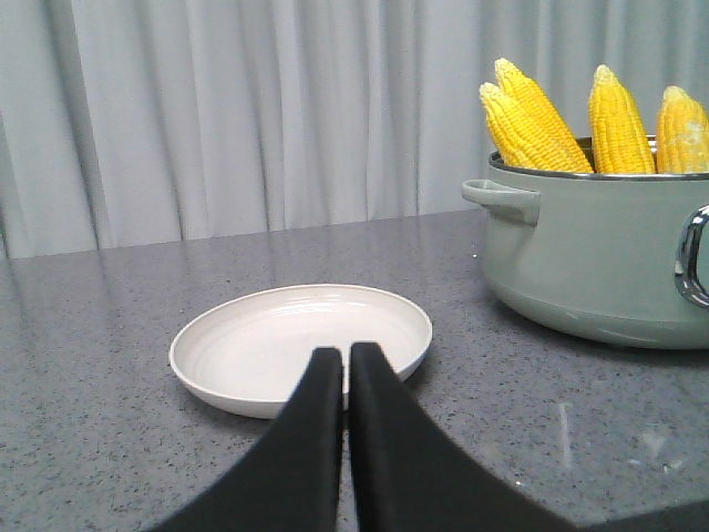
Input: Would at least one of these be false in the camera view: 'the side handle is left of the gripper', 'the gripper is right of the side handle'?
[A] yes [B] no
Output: [A] yes
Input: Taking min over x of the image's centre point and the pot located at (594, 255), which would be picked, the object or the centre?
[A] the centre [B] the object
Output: [A] the centre
